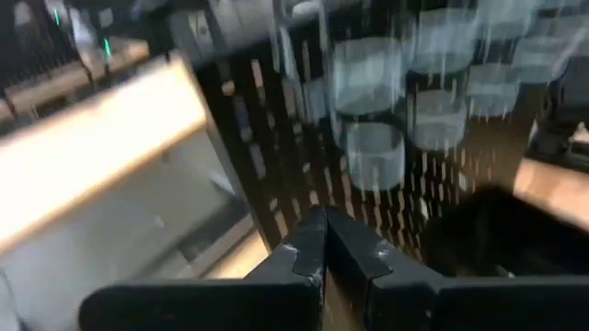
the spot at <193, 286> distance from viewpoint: 0.035 metres
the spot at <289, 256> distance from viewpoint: 0.067 metres
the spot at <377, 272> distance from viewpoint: 0.061 metres
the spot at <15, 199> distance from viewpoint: 0.836 metres
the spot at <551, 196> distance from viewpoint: 0.538 metres
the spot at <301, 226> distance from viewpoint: 0.085 metres
